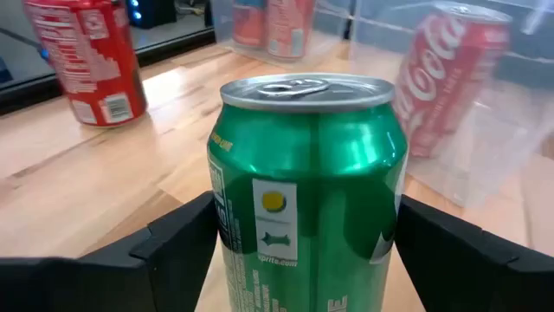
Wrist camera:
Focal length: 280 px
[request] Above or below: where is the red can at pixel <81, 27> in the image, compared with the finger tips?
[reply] The red can at pixel <81, 27> appears above the finger tips in the image.
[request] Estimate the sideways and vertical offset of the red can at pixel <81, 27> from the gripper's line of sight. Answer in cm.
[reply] The move is 16.2 cm to the left and 7.7 cm up.
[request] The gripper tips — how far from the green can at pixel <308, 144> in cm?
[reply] It's 4.6 cm.
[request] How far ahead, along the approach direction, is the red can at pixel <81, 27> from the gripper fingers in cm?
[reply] Approximately 13.6 cm.
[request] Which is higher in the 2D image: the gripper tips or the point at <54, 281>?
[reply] In the 2D image, the gripper tips appear higher than the point at <54, 281>.
